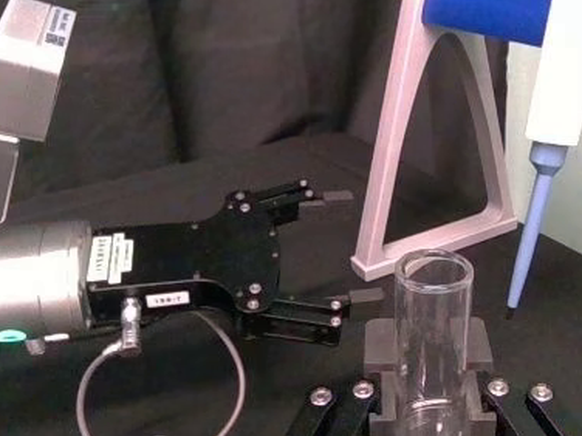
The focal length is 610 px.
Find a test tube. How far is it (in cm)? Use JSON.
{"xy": [421, 328], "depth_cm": 14.0}
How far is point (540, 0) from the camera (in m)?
0.358
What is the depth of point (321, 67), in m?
0.811
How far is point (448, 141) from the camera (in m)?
0.952
